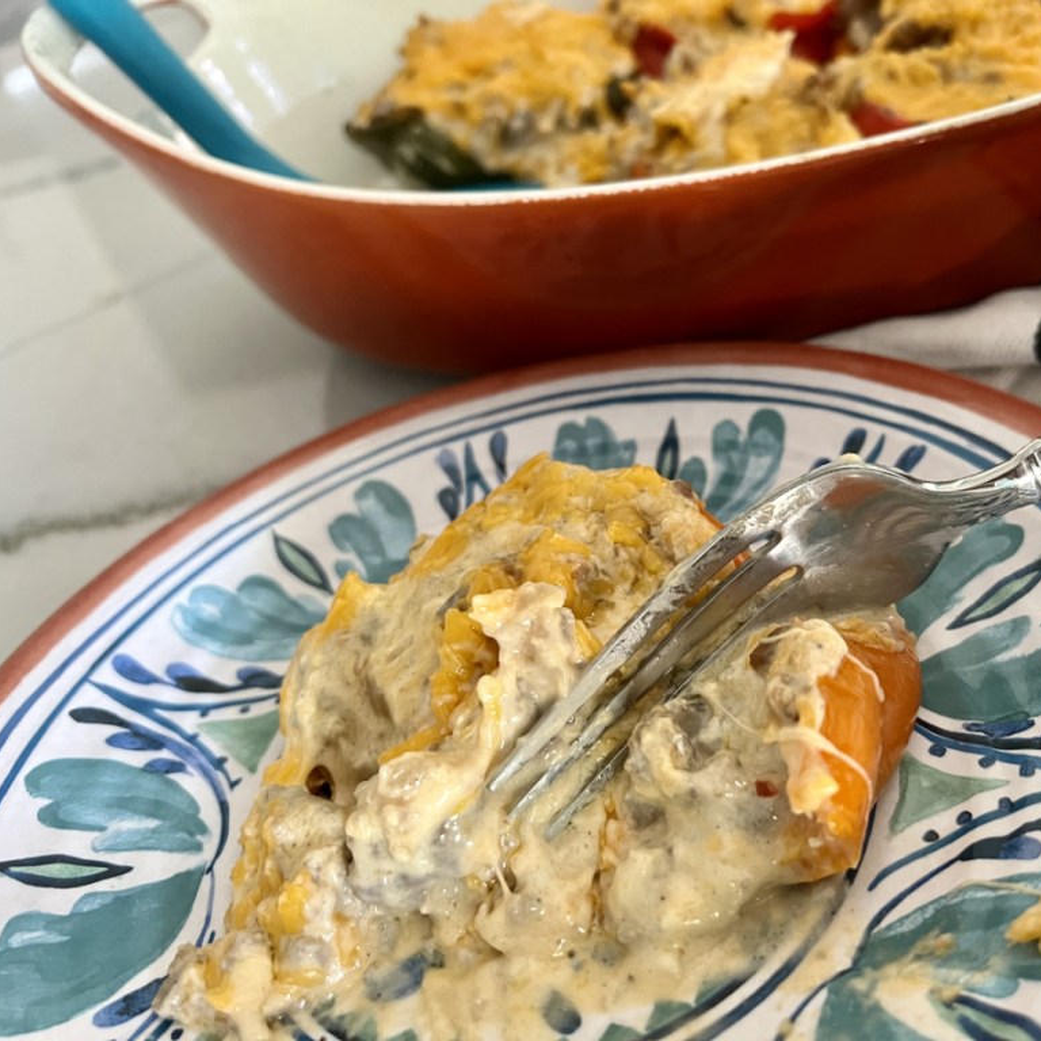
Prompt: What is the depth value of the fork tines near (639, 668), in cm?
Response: It's about 25.6 centimeters away.

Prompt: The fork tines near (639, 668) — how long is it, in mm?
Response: 52 millimeters end to end.

